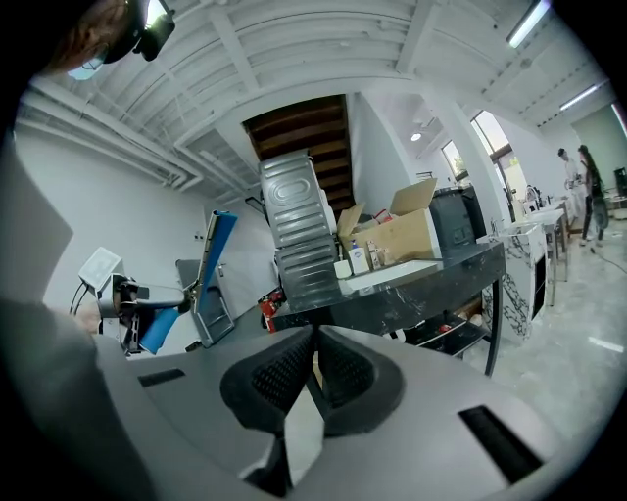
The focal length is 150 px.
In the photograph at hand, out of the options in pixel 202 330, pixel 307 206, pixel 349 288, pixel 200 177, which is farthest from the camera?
pixel 200 177

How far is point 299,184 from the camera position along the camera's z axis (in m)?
1.28

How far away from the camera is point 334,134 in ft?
6.15

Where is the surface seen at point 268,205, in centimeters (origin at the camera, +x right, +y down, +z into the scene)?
(-41.8, -41.4, 129.6)

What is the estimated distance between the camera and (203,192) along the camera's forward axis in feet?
7.93

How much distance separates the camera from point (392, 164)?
1.36m

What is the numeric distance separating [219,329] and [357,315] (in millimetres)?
2215

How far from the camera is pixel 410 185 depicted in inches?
46.74

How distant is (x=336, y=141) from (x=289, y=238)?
186.8 centimetres

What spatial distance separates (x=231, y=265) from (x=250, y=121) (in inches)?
104.38

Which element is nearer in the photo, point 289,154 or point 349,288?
point 349,288

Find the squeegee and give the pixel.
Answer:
(214, 257)

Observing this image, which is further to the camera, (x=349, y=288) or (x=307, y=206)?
(x=307, y=206)

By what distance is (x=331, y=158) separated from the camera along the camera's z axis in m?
2.21

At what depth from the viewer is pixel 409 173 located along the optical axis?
3.865 feet

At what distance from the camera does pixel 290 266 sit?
1284 mm

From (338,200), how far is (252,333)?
2852mm

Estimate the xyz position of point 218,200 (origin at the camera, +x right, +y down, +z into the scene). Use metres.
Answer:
(-2.072, -1.106, 2.793)
